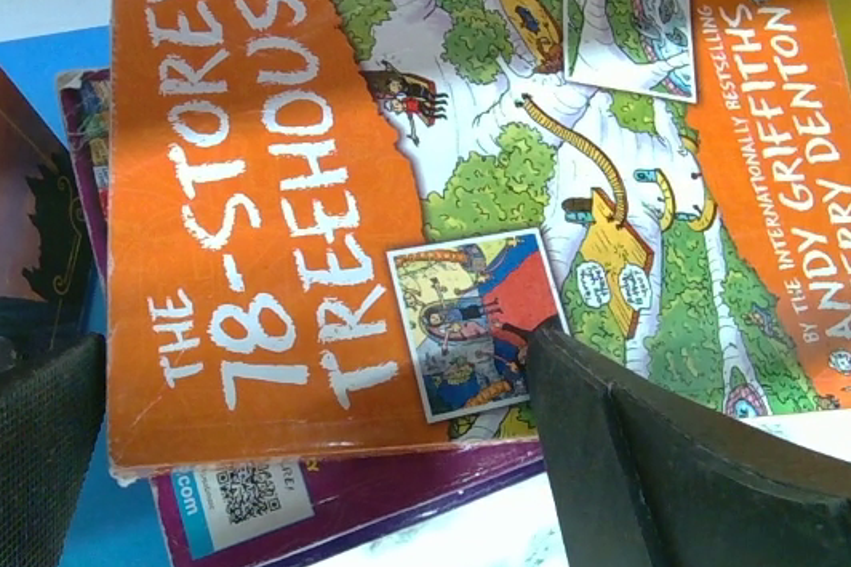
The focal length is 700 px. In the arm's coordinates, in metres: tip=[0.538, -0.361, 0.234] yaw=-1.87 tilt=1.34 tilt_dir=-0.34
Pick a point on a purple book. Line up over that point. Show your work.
Purple book: at (258, 519)
Where the gripper would land: (318, 346)
Error right in the picture ≈ -0.010 m
Error up in the picture ≈ -0.033 m
Picture right, in the arm's axes = (cos(yaw), sin(yaw)) = (cos(-1.87), sin(-1.87)) = (-0.295, -0.956)
Picture up, in the arm's axes = (-sin(yaw), cos(yaw)) = (0.956, -0.295)
Move = error right × picture right + error up × picture up = -0.010 × (-0.295, -0.956) + (-0.033) × (0.956, -0.295) = (-0.029, 0.019) m
Goal = tip + move = (0.538, -0.361) + (-0.029, 0.019) = (0.509, -0.342) m
Length of the move = √((-0.029)² + 0.019²) = 0.035 m
Lined up before the move (within 0.02 m)? 0.035 ≥ 0.02, so no
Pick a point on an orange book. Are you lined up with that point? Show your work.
Orange book: at (471, 132)
Where the gripper would land: (318, 346)
Error right in the picture ≈ 0.034 m
Error up in the picture ≈ 0.050 m
Picture right, in the arm's axes = (cos(yaw), sin(yaw)) = (cos(-1.87), sin(-1.87)) = (-0.295, -0.956)
Picture up, in the arm's axes = (-sin(yaw), cos(yaw)) = (0.956, -0.295)
Move = error right × picture right + error up × picture up = 0.034 × (-0.295, -0.956) + 0.050 × (0.956, -0.295) = (0.038, -0.047) m
Goal = tip + move = (0.538, -0.361) + (0.038, -0.047) = (0.576, -0.408) m
Length of the move = √(0.038² + (-0.047)²) = 0.060 m
Lined up (within 0.02 m)? 0.060 ≥ 0.02, so no
